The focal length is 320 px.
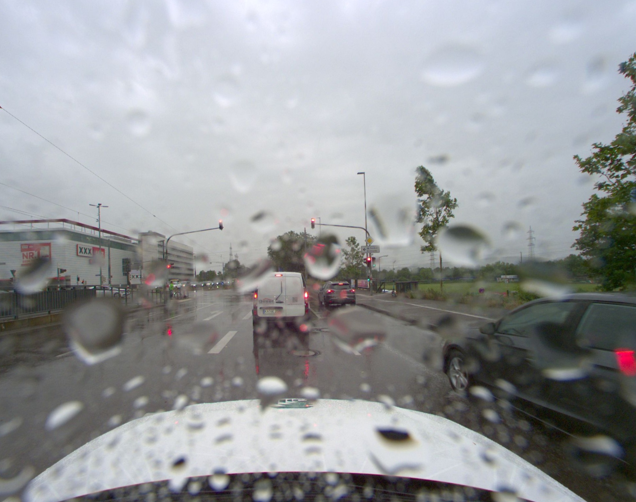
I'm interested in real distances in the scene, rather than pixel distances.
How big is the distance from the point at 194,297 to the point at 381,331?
674 inches

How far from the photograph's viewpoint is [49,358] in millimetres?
10084

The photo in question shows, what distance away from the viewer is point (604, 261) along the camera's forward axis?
130 feet

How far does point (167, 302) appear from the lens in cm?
2207

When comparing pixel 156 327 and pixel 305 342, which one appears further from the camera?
pixel 156 327

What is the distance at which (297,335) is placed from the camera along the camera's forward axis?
924 centimetres

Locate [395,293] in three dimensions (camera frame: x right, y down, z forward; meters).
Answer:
(5.37, 2.99, 23.16)

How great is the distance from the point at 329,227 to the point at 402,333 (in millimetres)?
19216

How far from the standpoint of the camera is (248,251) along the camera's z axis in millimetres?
9370

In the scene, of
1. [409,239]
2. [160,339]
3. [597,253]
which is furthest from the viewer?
[597,253]

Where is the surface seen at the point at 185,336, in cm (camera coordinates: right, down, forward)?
(-360, 230, 816)

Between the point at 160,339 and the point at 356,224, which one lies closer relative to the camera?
the point at 160,339

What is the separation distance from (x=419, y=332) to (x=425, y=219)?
538 inches

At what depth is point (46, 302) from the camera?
33.6 feet

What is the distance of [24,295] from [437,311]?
14.7 metres

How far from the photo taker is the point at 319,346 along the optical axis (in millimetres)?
9150

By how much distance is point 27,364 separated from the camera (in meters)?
9.14

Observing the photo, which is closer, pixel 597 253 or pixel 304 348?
pixel 304 348

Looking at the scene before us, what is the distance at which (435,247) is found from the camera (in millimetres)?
21177

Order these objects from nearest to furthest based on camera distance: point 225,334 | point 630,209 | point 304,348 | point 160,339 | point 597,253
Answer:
point 160,339 → point 225,334 → point 304,348 → point 630,209 → point 597,253

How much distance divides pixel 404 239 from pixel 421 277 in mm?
3321

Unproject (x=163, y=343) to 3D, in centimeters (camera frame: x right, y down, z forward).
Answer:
(-381, 222, 730)

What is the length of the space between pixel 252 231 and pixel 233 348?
3.45 m
